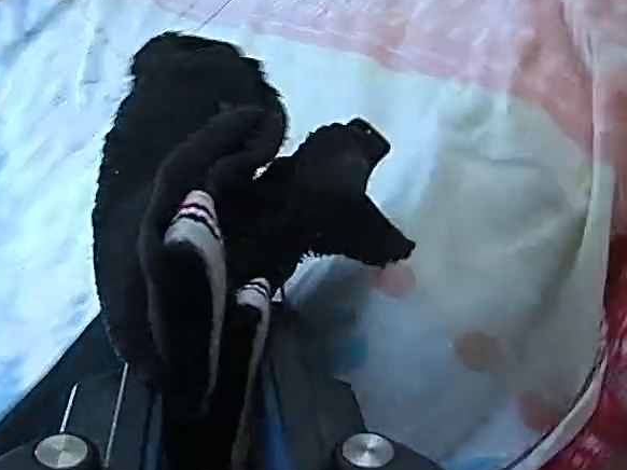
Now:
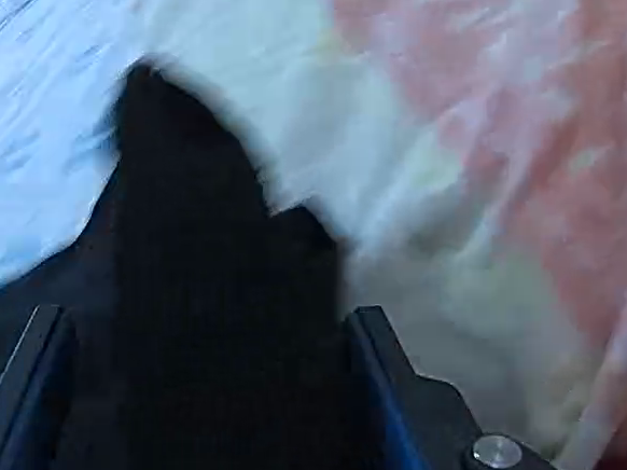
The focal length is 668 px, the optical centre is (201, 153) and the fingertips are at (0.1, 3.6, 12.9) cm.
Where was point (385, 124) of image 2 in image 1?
[420, 86]
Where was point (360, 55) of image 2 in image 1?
[392, 69]
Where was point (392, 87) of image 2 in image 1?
[419, 73]
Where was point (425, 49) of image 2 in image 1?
[435, 51]
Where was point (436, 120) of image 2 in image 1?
[454, 75]
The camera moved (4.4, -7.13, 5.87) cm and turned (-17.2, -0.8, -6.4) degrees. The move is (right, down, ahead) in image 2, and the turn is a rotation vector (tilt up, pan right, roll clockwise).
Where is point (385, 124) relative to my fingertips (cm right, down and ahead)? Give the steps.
Same point in image 1: (420, 86)
Lens distortion: small
Without the rotation = (420, 86) rotated by (17.2, 0.8, 6.4) degrees = (466, -101)
Shift in y = -101 − 124 = -225 px
Pixels from centre = -101 − 153 = -254 px
Depth = (focal length × move down − pixels from centre × move ahead) / shift = (668 × (-7.13) − (-254) × 5.87) / (-225) = (-4762.84 − (-1490.98)) / (-225) = -3271.86 / (-225) = 14.5 cm
Right of the camera = (x − centre x) × depth / focal length = (385 − 201) × 14.5 / 668 = 4.0 cm
Down from the camera = (y − centre y) × depth / focal length = (124 − 153) × 14.5 / 668 = -0.6 cm
From the fingertips = (right, down, depth) − fingertips = (4.0, -0.6, 14.5) − (0.1, 3.6, 12.9) = (3.9, -4.2, 1.6) cm
Would closing now pinch that exact spot? no
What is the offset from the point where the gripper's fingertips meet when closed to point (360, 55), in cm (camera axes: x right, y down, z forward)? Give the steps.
Same point in image 1: (392, 69)
Lens distortion: small
Without the rotation = (392, 69) rotated by (17.2, 0.8, 6.4) degrees = (439, -124)
Shift in y = -124 − 55 = -179 px
Pixels from centre = -124 − 153 = -277 px
Depth = (focal length × move down − pixels from centre × move ahead) / shift = (668 × (-7.13) − (-277) × 5.87) / (-179) = (-4762.84 − (-1625.99)) / (-179) = -3136.85 / (-179) = 17.5 cm
Right of the camera = (x − centre x) × depth / focal length = (360 − 201) × 17.5 / 668 = 4.2 cm
Down from the camera = (y − centre y) × depth / focal length = (55 − 153) × 17.5 / 668 = -2.6 cm
From the fingertips = (right, down, depth) − fingertips = (4.2, -2.6, 17.5) − (0.1, 3.6, 12.9) = (4.1, -6.2, 4.6) cm
Would closing now pinch that exact spot? no
